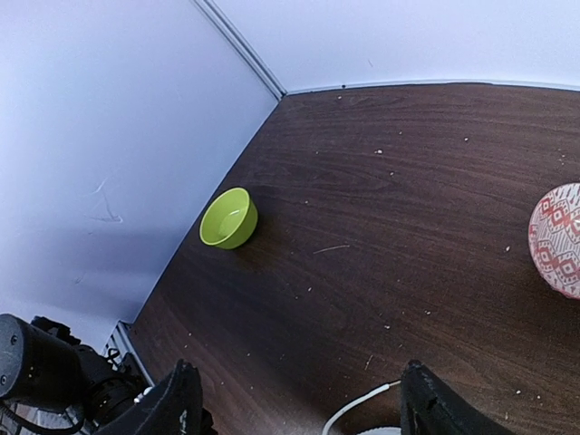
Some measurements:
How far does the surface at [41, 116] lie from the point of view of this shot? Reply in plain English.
The surface at [41, 116] has a depth from the camera of 43.8 cm.
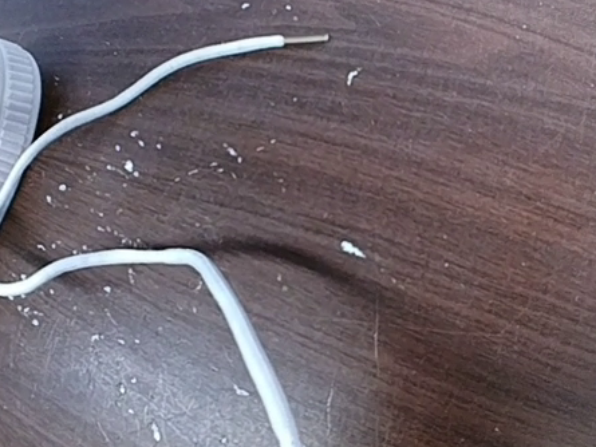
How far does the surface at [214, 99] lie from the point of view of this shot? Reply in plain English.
The surface at [214, 99] has a depth from the camera of 18.6 cm.
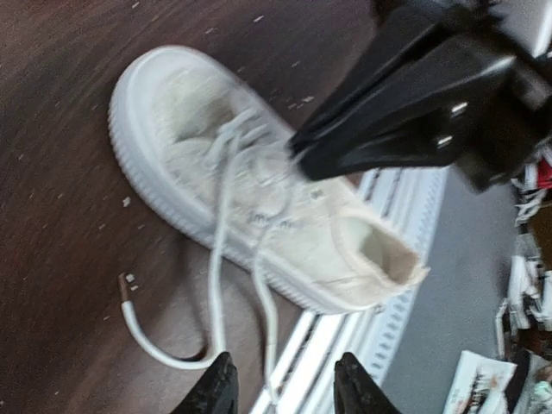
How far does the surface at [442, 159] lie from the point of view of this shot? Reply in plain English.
The surface at [442, 159] has a depth from the camera of 12.1 cm.
